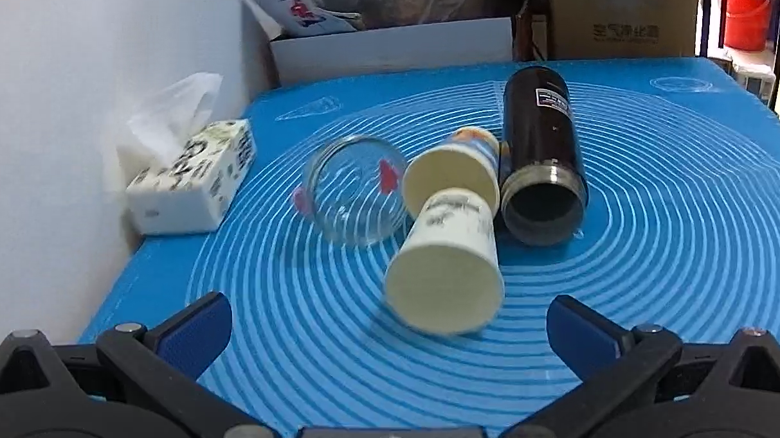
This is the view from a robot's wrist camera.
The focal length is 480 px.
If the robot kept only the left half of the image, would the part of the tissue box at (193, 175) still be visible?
yes
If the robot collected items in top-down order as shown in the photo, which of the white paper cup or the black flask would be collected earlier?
the black flask
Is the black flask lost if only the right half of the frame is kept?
no
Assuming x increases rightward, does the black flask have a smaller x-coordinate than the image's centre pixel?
no
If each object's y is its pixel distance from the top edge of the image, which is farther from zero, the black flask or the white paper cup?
the white paper cup
